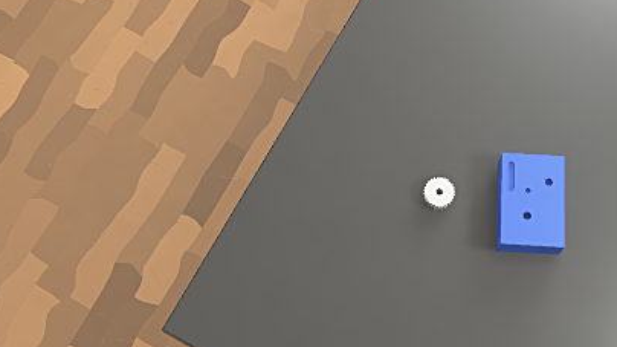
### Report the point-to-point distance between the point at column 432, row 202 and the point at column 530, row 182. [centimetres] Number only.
11

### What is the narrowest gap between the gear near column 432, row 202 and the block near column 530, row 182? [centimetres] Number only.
5

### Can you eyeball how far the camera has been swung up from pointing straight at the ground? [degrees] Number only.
18

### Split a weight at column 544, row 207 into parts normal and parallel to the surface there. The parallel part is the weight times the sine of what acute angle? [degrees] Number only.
0

